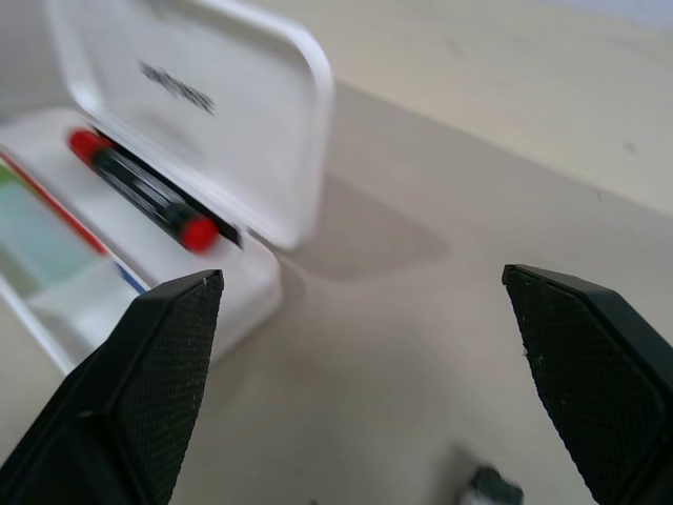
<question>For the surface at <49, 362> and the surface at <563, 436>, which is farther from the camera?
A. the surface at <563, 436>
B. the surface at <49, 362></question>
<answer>B</answer>
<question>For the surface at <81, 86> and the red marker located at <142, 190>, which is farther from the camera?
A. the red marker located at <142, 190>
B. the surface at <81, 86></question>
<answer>B</answer>
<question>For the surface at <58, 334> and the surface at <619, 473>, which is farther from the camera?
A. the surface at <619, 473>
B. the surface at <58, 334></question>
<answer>B</answer>
